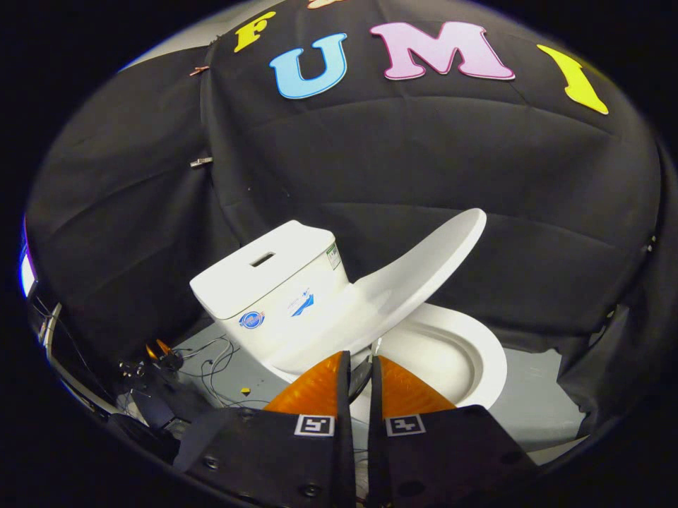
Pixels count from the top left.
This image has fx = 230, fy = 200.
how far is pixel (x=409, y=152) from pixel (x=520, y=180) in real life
about 31.5 cm
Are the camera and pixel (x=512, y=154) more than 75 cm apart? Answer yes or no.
no
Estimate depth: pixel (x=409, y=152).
about 55.9 cm
